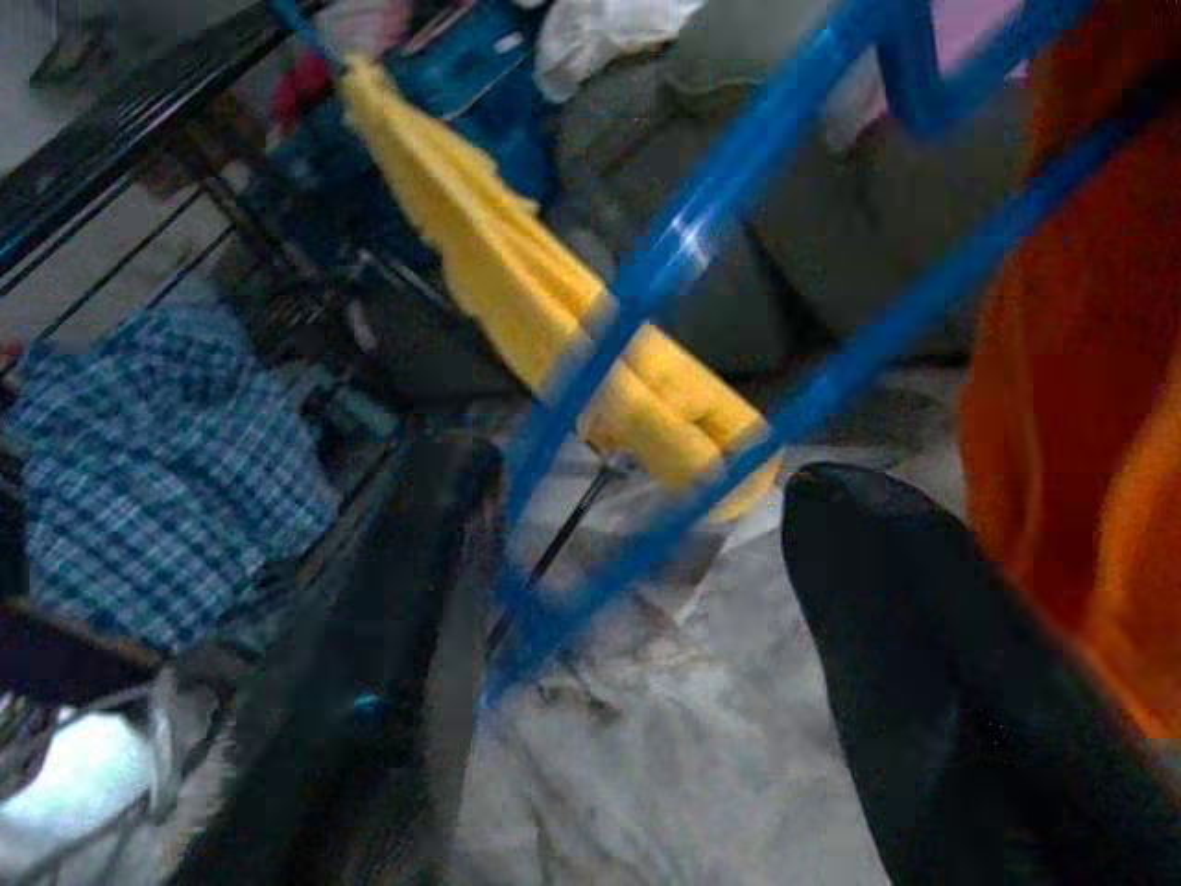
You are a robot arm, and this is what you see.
> which direction does the plaid shirt at (174, 478) need to be dragged to reach the yellow garment at (489, 240), right or left?
right
> Would the plaid shirt at (174, 478) be narrow enough for fingers opened to 0.092 m? Return a boolean.
false
> Which way in the image, up or down, should the robot move the yellow garment at (489, 240) to put it at the plaid shirt at (174, 478)?
down
